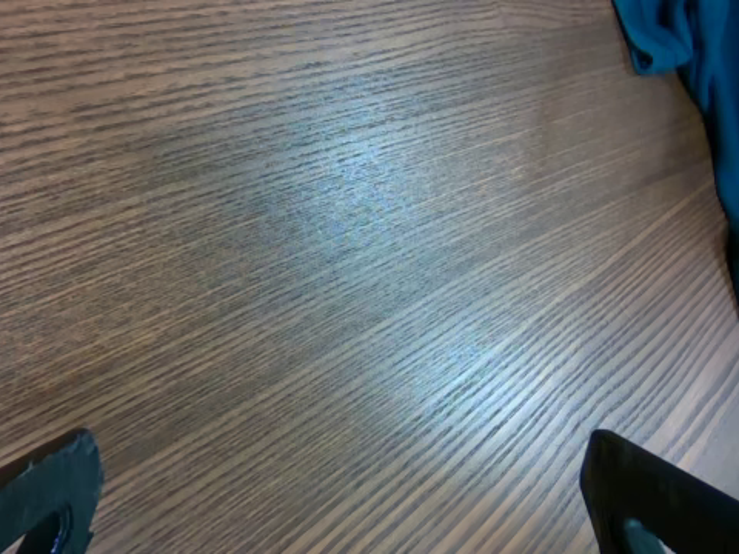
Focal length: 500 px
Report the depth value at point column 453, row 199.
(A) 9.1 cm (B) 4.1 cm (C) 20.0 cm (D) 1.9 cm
C
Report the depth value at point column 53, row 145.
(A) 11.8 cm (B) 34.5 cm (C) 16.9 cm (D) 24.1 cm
A
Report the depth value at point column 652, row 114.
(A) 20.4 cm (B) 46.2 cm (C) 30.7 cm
C
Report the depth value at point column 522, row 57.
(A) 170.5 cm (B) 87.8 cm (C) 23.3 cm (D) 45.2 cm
C
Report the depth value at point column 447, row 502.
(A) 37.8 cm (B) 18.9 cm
B
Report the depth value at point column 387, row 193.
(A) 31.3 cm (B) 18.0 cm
B
